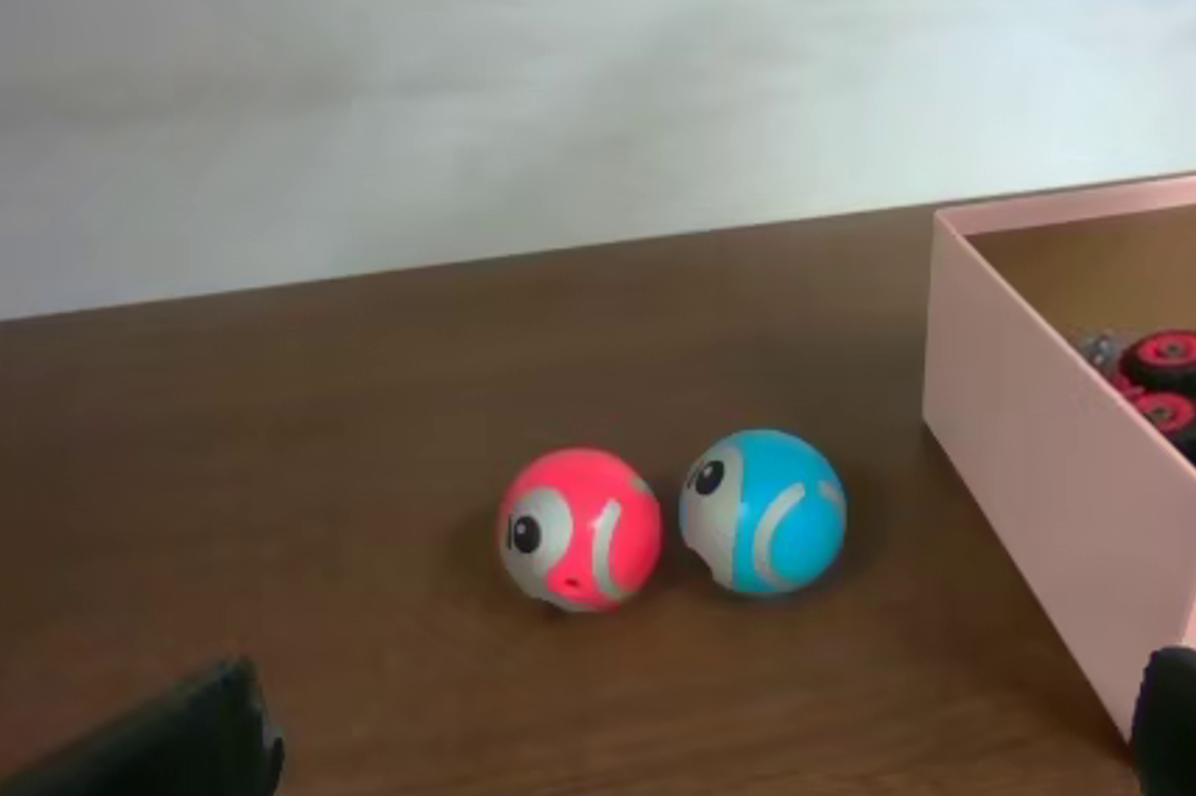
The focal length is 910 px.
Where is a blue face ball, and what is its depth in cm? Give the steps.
Location: (761, 501)
Edges: (680, 512), (845, 512)
Size in the image = 845 - 680 = 165 px
Real size ≈ 5.7 cm
Depth = focal length * real size / size in the image = 910 * 5.7 / 165 = 31.4 cm
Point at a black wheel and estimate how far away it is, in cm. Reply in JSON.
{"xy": [1172, 361], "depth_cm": 32.8}
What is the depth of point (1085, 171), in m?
0.642
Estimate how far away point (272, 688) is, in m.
0.315
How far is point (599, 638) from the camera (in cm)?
32.5
